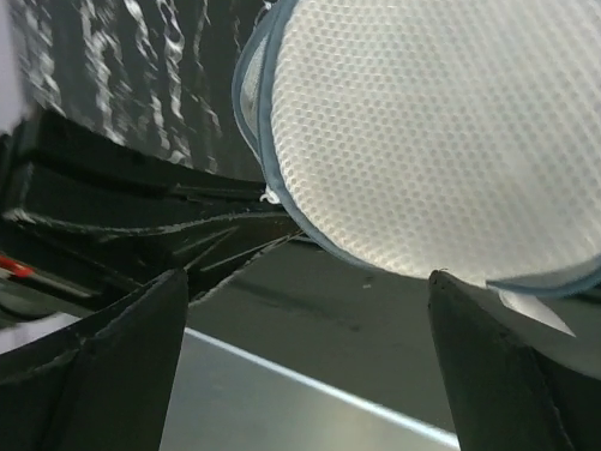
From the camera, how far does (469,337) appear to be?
10.9cm

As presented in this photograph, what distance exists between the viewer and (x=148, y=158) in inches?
8.02

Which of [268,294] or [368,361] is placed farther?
[268,294]

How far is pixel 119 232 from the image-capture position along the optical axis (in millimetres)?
182

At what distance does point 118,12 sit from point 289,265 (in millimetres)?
332

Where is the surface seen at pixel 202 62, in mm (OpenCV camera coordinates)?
(-90, -148, 428)

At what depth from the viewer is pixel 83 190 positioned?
0.18 metres

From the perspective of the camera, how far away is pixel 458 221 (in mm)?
178

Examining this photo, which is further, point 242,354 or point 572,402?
point 242,354

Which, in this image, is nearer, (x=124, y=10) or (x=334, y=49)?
(x=334, y=49)

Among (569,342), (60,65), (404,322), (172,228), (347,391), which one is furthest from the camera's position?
(60,65)

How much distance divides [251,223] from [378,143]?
2.55 inches

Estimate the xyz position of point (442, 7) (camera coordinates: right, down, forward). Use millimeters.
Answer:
(54, -83, 177)

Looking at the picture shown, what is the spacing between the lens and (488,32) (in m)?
0.17

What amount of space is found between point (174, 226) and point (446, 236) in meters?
0.11

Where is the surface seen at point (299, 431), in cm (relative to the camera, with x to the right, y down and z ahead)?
(-0.1, 19.2, 43.9)

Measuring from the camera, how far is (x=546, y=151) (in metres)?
0.16

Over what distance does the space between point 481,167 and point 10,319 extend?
0.22 meters

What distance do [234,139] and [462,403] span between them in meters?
0.34

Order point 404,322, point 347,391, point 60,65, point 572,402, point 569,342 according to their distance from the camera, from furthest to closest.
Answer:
point 60,65 > point 347,391 > point 404,322 > point 569,342 > point 572,402

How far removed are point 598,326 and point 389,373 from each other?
150 millimetres

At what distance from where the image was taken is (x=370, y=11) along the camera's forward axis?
0.618 ft

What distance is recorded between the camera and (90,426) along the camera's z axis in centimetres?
8.5
